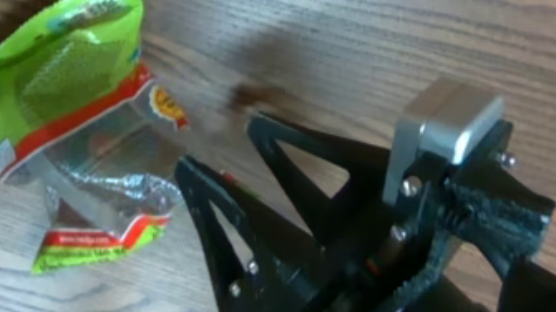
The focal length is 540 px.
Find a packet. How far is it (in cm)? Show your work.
Location: (60, 108)
Endpoints: (3, 41), (155, 236)
Size in the image = sqrt((155 - 3)**2 + (236 - 41)**2) = 247 px
Physical size ~ 13.5 cm
Depth = focal length * physical size / size in the image = 540 * 13.5 / 247 = 29.5 cm
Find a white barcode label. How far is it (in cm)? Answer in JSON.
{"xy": [0, 156], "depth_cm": 26.3}
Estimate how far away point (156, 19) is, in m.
0.311
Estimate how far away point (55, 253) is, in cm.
31.3
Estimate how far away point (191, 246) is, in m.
0.351
